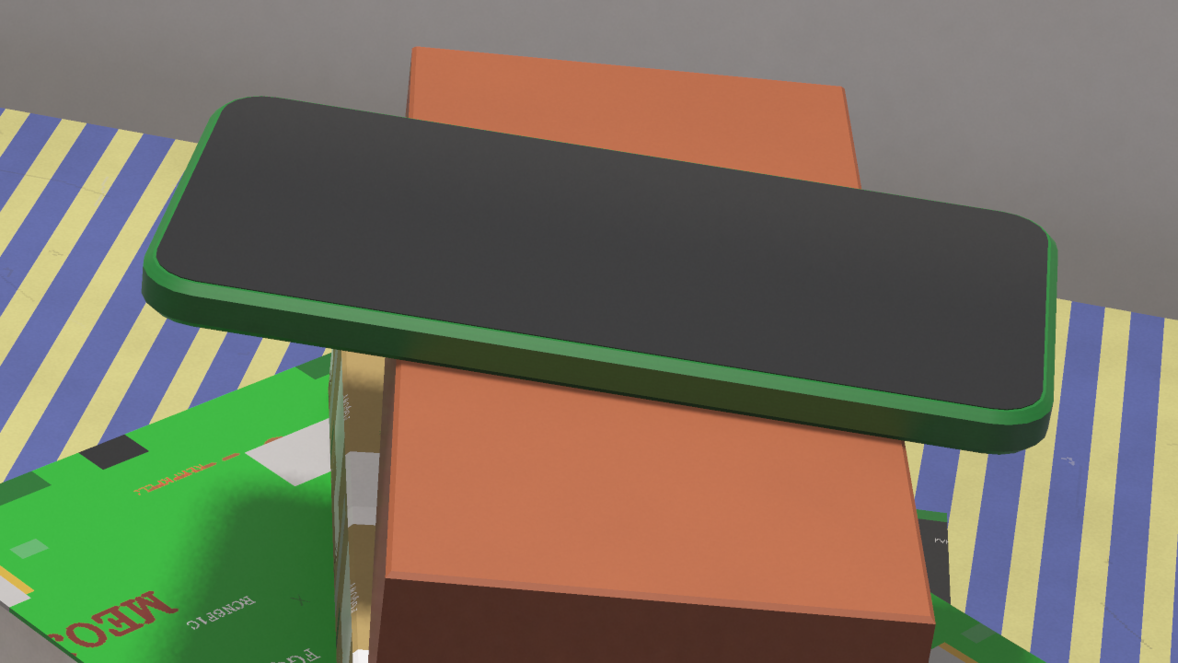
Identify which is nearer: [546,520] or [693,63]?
[546,520]

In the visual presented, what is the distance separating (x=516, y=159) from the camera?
65.4 cm

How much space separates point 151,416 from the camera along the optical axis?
87.3cm

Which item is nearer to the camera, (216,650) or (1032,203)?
(216,650)

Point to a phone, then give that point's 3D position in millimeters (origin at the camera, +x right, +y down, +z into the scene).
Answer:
(613, 273), at (4, -9, 623)

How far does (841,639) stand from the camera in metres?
0.56

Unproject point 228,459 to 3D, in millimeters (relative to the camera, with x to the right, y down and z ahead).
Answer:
(-68, 24, 720)

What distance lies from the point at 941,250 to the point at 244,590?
14.1 centimetres

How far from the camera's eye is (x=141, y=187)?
0.97 metres

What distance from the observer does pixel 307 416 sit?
0.74 metres

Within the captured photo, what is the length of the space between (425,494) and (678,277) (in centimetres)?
7.2

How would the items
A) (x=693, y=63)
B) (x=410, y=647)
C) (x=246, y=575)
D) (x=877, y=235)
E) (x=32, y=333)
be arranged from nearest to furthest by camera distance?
1. (x=410, y=647)
2. (x=877, y=235)
3. (x=246, y=575)
4. (x=32, y=333)
5. (x=693, y=63)

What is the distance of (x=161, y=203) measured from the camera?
0.96 m

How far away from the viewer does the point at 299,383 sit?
29.38 inches

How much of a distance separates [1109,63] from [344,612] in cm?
38.5

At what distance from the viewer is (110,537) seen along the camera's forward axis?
692mm

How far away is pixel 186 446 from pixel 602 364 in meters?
0.14

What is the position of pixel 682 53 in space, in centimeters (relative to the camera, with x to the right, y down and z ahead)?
(2.4, -7.2, 99.2)
